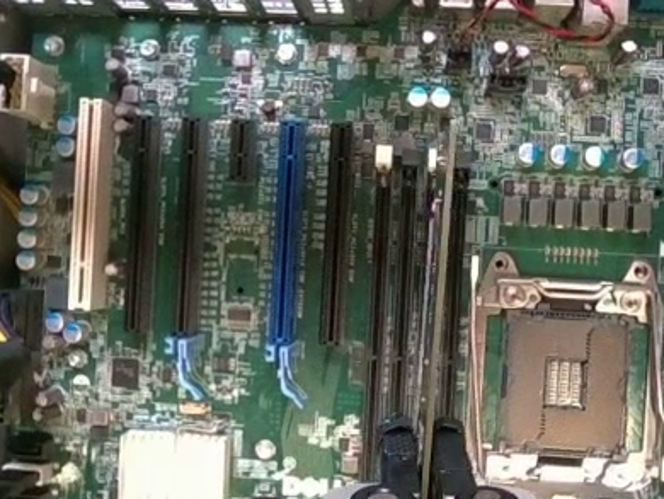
| Euclidean distance the empty processor socket at (566, 375) to the spot at (589, 489) | 4.6 centimeters |
| the empty processor socket at (566, 375) depth | 26.4 centimeters |
| Euclidean the spot at (312, 31)–the spot at (16, 258) | 15.8 centimeters |
| the spot at (104, 101) range from camera | 27.4 centimeters |
| the spot at (5, 186) camera distance | 28.1 centimeters |
| the spot at (589, 489) camera range | 25.9 centimeters |
| the spot at (276, 125) ↔ the spot at (397, 28) distance | 6.4 centimeters |
| 3D distance between the spot at (5, 186) and the spot at (104, 101) | 5.5 centimeters |
